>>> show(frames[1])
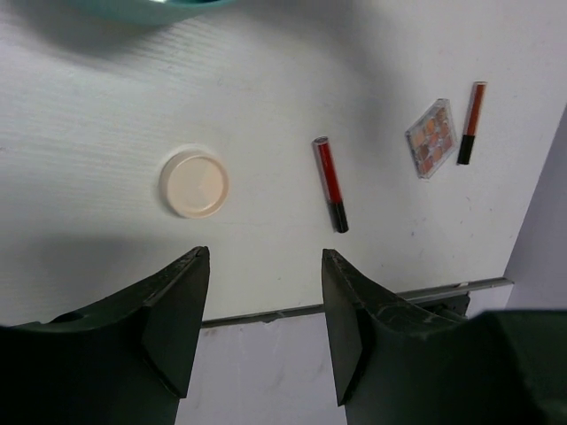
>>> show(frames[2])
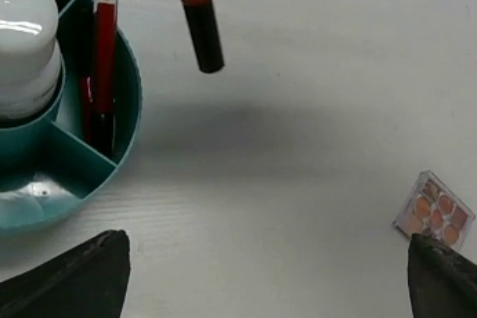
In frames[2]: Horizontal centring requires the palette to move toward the left.
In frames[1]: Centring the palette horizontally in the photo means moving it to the left.
